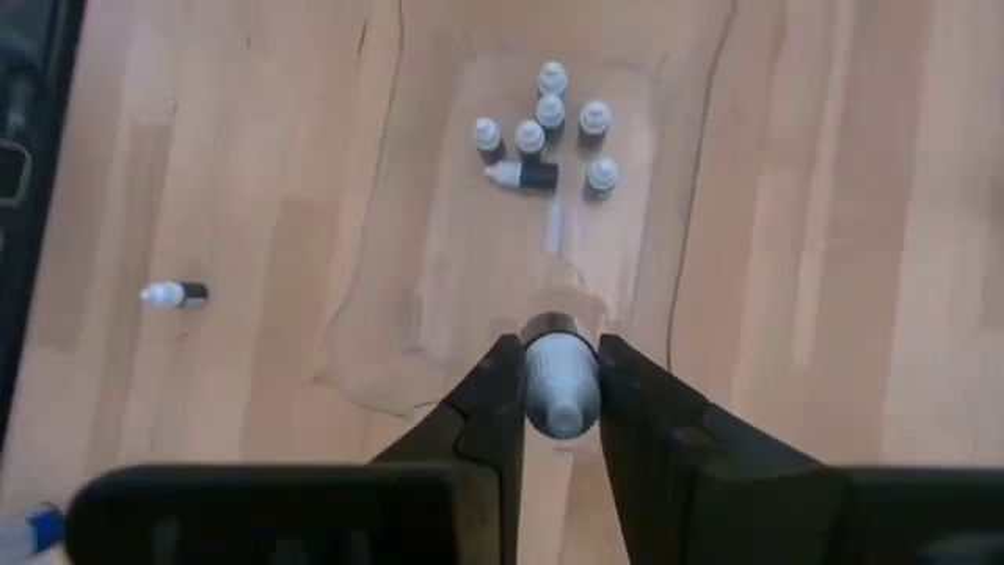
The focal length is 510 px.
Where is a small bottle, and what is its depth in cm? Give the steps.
Location: (549, 115)
Edges: (549, 94), (549, 143)
Span in the image = 143 - 94 = 49 px
Real span: about 3.4 cm
Depth = focal length * real span / span in the image = 510 * 3.4 / 49 = 35.4 cm
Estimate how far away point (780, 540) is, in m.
0.046
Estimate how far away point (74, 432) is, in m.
0.388
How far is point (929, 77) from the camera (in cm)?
32.5
